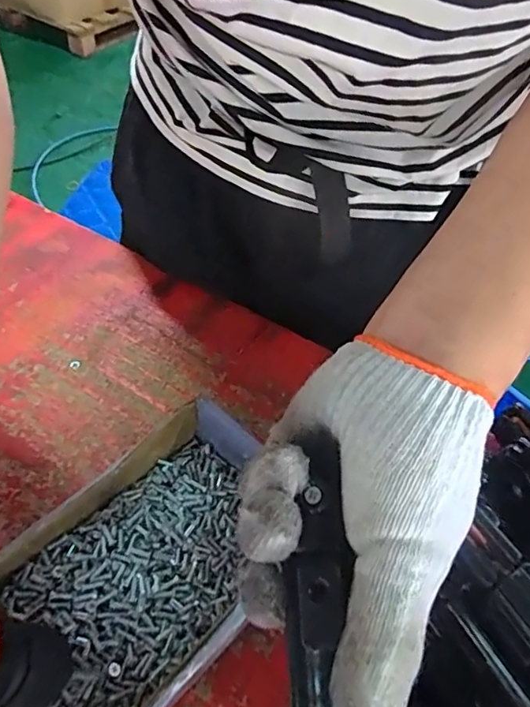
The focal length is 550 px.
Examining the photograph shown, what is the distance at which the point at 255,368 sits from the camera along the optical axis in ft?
1.53

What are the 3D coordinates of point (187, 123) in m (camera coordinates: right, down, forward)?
(-0.059, -0.176, 0.404)

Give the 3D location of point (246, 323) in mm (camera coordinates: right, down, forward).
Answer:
(-17, -29, 497)

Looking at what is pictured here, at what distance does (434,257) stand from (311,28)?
0.12 metres

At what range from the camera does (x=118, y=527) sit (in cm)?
36.4

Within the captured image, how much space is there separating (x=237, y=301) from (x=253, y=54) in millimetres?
258

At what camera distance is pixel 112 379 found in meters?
0.45

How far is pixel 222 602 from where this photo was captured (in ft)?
1.12

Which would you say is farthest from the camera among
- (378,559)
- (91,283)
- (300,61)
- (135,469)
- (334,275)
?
(91,283)

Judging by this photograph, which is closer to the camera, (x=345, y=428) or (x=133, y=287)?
(x=345, y=428)

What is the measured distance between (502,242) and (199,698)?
0.964 feet

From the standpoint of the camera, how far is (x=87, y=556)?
0.35 metres

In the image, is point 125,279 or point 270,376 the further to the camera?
point 125,279

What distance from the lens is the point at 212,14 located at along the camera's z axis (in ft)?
0.83

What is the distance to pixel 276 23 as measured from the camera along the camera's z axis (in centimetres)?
24.5

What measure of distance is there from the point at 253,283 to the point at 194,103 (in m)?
0.15

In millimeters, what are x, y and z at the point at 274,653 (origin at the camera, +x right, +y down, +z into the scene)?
(6, 177, 339)

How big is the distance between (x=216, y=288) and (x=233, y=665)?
301 millimetres

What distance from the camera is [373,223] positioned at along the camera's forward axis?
431 millimetres

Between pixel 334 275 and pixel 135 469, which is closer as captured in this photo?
pixel 135 469

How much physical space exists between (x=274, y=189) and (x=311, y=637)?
1.025 ft

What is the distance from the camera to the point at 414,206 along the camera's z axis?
16.37 inches

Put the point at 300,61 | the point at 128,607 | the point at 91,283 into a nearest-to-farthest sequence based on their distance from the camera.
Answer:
1. the point at 300,61
2. the point at 128,607
3. the point at 91,283
